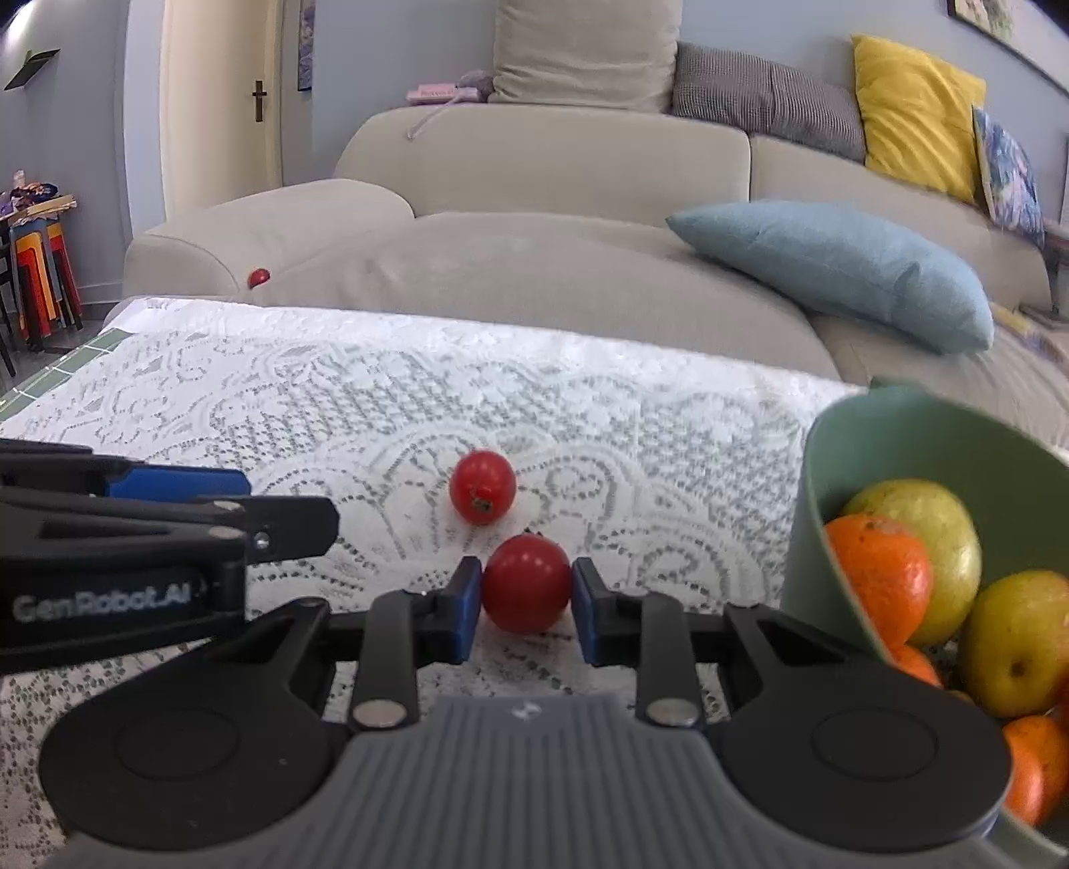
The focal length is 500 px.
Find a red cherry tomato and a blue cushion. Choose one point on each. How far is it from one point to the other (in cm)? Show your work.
Red cherry tomato: at (484, 480), depth ≈ 20.2 cm
Blue cushion: at (840, 261), depth ≈ 47.4 cm
Difference across the image ≈ 45.1 cm
Depth difference = 47.4 - 20.2 = 27.2 cm
Total distance = sqrt(difference across the image^2 + depth difference^2) = sqrt(45.1^2 + 27.2^2) = 52.7 cm
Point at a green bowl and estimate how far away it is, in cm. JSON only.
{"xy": [888, 432], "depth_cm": 15.6}
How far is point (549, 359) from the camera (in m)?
0.354
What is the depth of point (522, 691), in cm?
14.7
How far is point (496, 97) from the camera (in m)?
0.998
